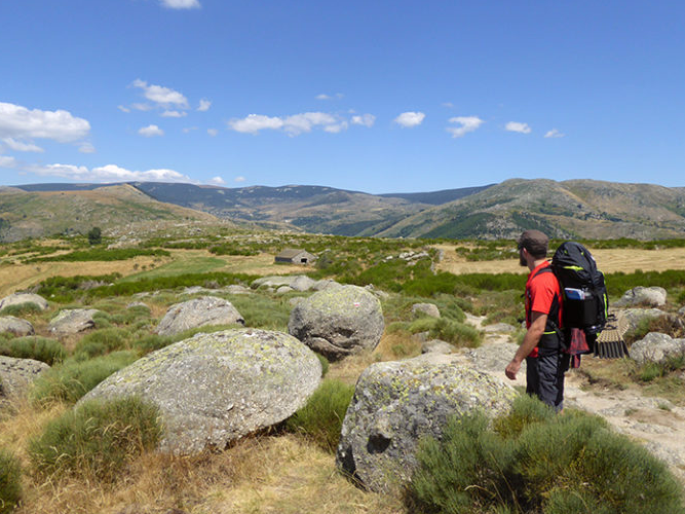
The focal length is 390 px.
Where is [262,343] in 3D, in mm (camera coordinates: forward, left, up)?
(6088, 1268, -1376)

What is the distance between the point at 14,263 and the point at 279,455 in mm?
61494

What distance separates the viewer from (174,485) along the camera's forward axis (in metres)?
4.21

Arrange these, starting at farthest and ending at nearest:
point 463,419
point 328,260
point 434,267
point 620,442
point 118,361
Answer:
point 328,260, point 434,267, point 118,361, point 463,419, point 620,442

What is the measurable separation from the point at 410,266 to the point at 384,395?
116 feet

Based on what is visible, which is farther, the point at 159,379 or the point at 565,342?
the point at 159,379

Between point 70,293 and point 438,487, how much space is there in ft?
118

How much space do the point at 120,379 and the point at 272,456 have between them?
98.8 inches

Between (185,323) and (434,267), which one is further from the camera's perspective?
(434,267)

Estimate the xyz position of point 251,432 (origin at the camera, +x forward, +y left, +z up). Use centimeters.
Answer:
(523, 125, -239)

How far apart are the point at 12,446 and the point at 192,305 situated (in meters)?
8.30

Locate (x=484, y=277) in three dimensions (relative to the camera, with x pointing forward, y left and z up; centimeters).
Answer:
(3015, -1081, -158)

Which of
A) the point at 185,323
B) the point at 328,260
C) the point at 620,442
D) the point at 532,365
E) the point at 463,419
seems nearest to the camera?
the point at 620,442

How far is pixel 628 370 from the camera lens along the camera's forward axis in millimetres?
9419

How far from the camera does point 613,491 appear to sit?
9.40 feet

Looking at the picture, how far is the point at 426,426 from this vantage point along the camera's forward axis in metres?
4.13

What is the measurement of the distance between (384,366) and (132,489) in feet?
10.0

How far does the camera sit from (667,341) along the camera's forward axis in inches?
378

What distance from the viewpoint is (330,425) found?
5.47 meters

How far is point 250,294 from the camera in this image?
26364 mm

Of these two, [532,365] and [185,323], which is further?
[185,323]

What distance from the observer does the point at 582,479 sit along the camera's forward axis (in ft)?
9.85

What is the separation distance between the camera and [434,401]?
13.7ft
